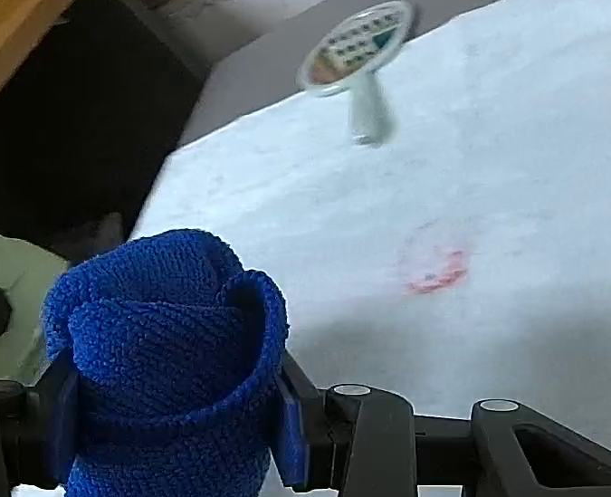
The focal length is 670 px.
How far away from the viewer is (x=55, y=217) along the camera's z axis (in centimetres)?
109.3

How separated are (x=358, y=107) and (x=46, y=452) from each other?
13.03 inches

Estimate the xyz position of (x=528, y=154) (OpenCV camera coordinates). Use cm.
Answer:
(9.8, -3.9, 28.4)

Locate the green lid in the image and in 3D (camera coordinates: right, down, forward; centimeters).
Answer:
[4,281], at (-10.3, 1.2, 21.9)

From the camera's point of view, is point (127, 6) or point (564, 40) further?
point (127, 6)

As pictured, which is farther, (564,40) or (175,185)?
(175,185)

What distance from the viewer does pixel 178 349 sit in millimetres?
116

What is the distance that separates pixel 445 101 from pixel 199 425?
0.896 ft

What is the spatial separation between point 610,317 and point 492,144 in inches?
4.59

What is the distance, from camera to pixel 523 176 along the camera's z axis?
279 mm

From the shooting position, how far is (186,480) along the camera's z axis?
115mm

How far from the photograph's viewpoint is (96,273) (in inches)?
4.96

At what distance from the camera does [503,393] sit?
22.4 centimetres

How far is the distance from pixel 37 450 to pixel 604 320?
0.187 m

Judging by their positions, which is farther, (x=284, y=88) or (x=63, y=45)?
(x=63, y=45)

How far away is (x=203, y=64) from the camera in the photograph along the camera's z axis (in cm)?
73.8

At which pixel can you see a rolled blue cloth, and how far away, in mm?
(171, 380), 115 mm

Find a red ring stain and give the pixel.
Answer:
[434,267]

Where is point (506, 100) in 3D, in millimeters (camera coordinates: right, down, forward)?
(99, -69, 315)

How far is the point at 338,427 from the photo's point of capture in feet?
0.331
